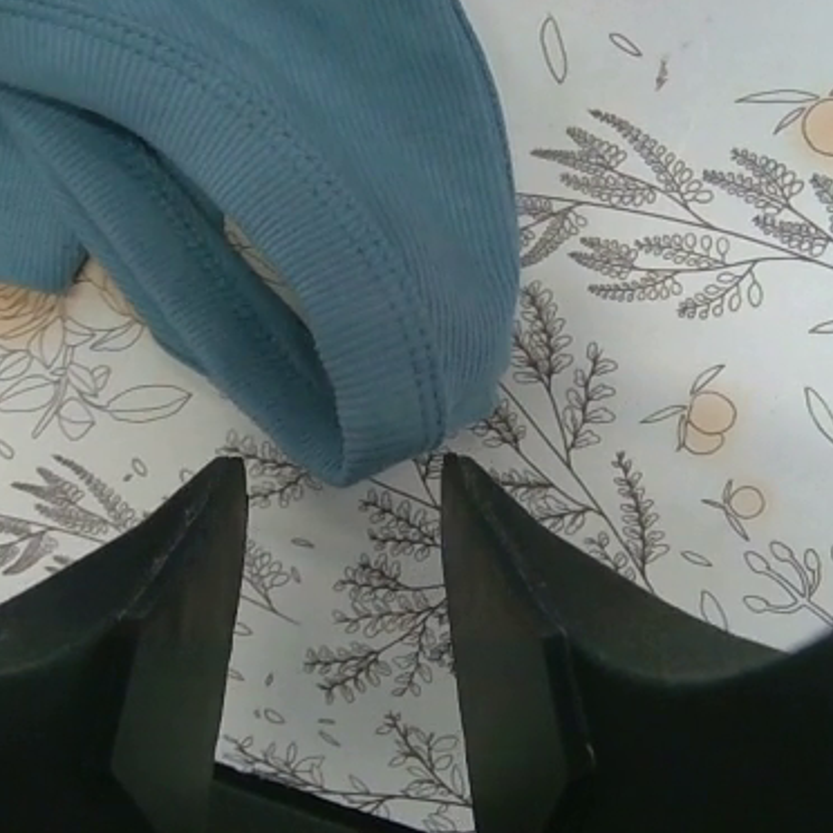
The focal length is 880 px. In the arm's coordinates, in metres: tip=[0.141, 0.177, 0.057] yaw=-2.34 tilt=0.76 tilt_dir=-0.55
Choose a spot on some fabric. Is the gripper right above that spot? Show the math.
Fabric: pixel (173, 43)
Going straight down, the gripper lands at: (342, 479)
Error right in the picture: about -0.031 m
Error up in the picture: about 0.074 m
Picture right, in the arm's axes = (cos(yaw), sin(yaw)) = (cos(-2.34), sin(-2.34)) = (-0.696, -0.718)
Picture up, in the arm's axes = (-sin(yaw), cos(yaw)) = (0.718, -0.696)
Move = error right * picture right + error up * picture up = -0.031 * (-0.696, -0.718) + 0.074 * (0.718, -0.696) = (0.075, -0.029) m
Goal = tip + move = (0.141, 0.177) + (0.075, -0.029) = (0.216, 0.148) m
Distance to move = sqrt(0.075^2 + (-0.029)^2) = 0.080 m
Lined up (within 0.02 m)? 0.080 >= 0.02, so no
